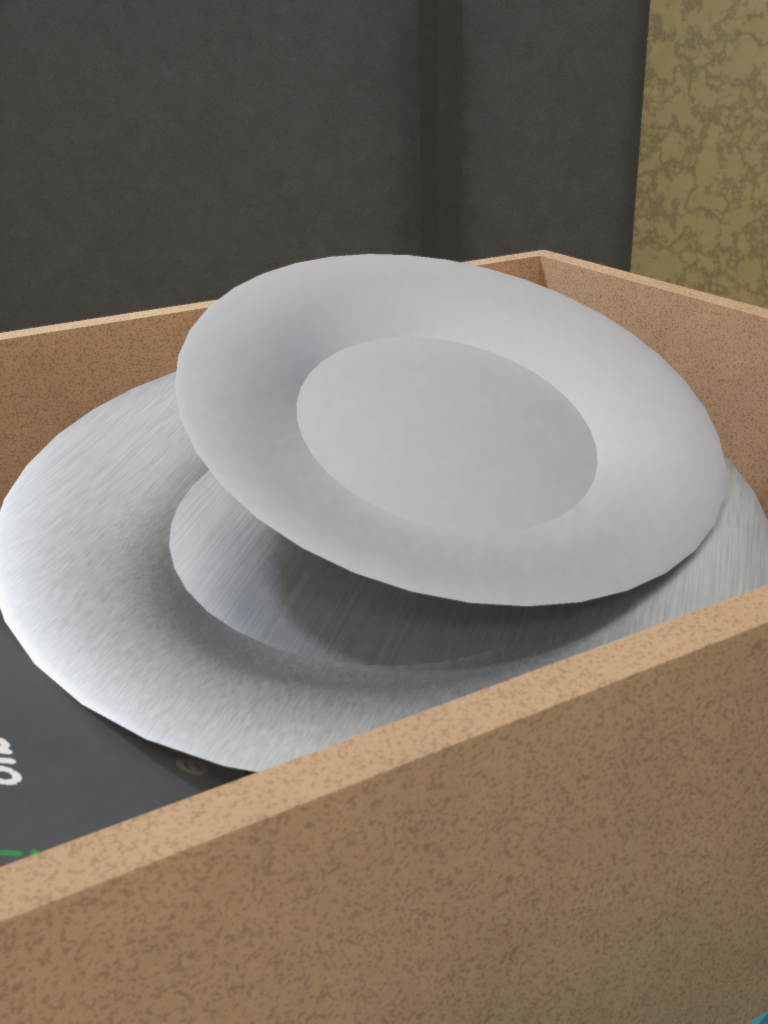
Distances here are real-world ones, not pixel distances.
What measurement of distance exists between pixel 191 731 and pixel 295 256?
2.748 metres

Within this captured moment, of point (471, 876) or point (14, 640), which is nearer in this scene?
point (471, 876)

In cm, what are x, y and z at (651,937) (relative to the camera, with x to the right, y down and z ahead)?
(5.6, 8.9, 21.5)

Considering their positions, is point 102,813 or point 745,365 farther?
point 745,365

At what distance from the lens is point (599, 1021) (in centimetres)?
21.7

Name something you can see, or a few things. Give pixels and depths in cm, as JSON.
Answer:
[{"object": "plate", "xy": [450, 429], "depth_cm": 34.3}]

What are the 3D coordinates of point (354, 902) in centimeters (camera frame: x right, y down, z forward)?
(-0.5, 6.3, 16.6)

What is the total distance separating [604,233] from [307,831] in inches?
111.81

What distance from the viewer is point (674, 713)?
190 millimetres

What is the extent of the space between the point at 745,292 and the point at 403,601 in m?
2.515

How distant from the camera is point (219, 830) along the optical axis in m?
0.148

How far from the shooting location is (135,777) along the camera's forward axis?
22.3 cm

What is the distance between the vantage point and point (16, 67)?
8.814 ft

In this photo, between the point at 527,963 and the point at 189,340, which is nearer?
the point at 527,963

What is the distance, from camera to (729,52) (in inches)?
95.00

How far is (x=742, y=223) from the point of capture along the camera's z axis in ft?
8.270

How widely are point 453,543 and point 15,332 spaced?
0.206 meters

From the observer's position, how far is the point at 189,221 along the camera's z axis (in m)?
2.839
